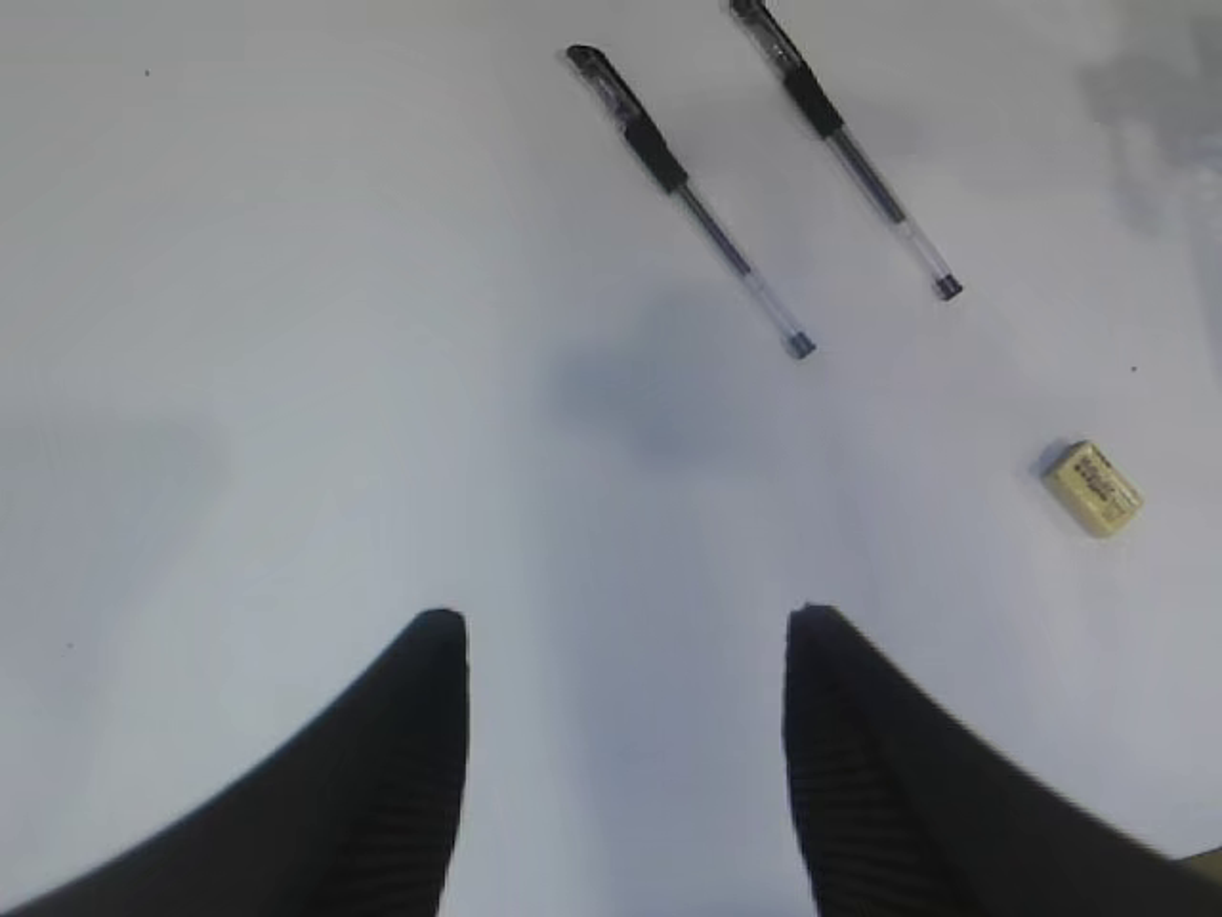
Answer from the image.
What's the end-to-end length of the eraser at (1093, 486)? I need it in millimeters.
Around 35 millimeters long.
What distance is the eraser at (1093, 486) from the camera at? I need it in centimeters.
About 36.6 centimeters from the camera.
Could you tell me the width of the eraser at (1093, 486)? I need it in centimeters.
I'd estimate 2.3 centimeters.
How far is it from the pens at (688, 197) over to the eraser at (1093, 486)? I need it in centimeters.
Just about 19.2 centimeters.
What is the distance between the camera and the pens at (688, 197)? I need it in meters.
I'd say 0.367 meters.
